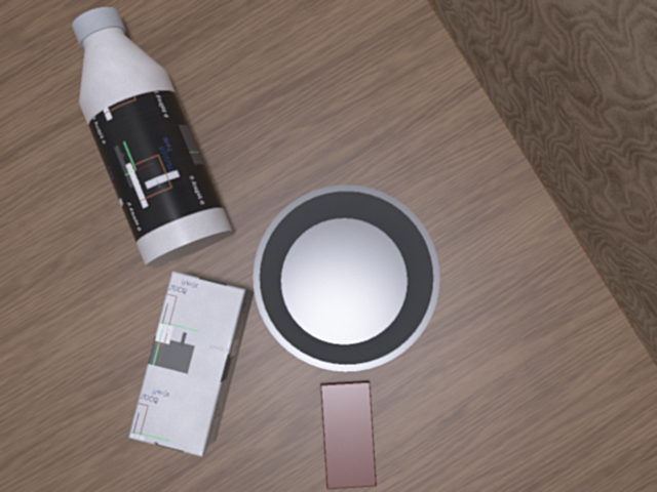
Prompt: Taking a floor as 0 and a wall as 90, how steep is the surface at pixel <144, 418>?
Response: 0 deg

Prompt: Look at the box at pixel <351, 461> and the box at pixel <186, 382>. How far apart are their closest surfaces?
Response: 5.6 centimeters

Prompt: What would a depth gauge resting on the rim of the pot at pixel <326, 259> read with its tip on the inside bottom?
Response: 7.0 centimeters

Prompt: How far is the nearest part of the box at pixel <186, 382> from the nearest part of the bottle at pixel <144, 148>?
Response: 1.2 centimeters

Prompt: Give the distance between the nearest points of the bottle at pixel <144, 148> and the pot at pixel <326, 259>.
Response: 2.8 centimeters

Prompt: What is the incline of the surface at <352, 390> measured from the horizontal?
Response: 1 deg

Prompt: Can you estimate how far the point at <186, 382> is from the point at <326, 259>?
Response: 12.2 centimeters

